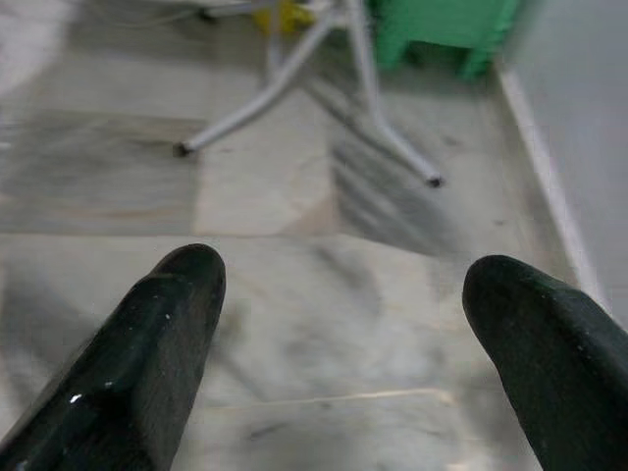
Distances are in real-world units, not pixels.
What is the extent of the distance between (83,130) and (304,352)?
0.68m

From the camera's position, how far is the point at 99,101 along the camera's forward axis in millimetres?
905

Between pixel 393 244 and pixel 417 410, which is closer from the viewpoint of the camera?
pixel 417 410

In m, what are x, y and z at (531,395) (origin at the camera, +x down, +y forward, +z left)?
(0.030, 0.074, -0.040)

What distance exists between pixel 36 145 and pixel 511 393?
1.02 metres

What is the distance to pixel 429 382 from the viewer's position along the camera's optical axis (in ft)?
2.52

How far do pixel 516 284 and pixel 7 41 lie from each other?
1234mm

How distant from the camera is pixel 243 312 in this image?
76.8 centimetres

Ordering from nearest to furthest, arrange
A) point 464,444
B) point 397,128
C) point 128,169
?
point 464,444
point 128,169
point 397,128

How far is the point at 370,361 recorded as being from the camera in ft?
2.52

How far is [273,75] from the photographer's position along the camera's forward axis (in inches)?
40.23

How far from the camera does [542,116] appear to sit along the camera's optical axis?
981mm

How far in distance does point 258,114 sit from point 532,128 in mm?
696

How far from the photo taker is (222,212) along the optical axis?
2.767ft

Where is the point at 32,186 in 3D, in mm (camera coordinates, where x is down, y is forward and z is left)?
(-103, 821, 596)

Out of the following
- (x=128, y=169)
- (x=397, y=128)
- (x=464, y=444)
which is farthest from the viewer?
(x=397, y=128)

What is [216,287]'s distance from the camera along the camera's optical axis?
91mm

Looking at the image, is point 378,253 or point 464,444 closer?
point 464,444

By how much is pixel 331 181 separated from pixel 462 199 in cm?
33.3

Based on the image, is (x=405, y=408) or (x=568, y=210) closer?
(x=405, y=408)

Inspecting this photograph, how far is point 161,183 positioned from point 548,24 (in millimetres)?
994

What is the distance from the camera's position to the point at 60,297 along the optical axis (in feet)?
2.57

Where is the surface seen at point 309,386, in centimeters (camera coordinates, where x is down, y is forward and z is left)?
(27.2, 72.2, 1.7)
